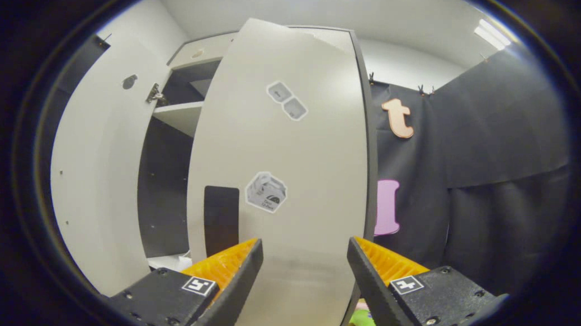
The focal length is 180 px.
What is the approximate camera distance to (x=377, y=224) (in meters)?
0.684

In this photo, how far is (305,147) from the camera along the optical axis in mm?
257

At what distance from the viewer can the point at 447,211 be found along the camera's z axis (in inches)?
25.82

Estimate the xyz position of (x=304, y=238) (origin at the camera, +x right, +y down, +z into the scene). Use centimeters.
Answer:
(1.9, 12.0, 23.2)

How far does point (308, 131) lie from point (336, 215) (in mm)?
147

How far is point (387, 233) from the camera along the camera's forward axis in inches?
26.44

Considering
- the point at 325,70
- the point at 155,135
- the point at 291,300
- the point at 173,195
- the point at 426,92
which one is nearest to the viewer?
the point at 291,300

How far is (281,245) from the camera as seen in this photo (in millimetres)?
226

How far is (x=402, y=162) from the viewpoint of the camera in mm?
752

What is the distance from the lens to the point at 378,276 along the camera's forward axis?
74 mm

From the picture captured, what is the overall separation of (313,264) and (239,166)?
19.5cm

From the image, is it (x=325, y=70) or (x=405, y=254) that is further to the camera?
(x=405, y=254)

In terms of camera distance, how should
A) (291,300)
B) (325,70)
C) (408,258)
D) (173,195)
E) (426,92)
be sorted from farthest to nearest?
(426,92) > (408,258) > (173,195) > (325,70) > (291,300)

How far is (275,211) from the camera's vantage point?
23.5 cm

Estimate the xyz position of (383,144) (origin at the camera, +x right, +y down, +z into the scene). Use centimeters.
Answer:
(44.9, -10.8, 78.5)

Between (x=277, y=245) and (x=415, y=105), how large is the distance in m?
1.131

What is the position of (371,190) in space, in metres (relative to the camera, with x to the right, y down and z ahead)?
(0.130, 0.049, 0.264)

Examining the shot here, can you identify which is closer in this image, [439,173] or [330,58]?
[330,58]

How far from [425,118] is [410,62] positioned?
618mm

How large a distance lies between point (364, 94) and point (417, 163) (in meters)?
0.699

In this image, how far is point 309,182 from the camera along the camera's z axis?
0.249 meters

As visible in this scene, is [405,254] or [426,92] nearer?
[405,254]

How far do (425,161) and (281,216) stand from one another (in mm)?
892
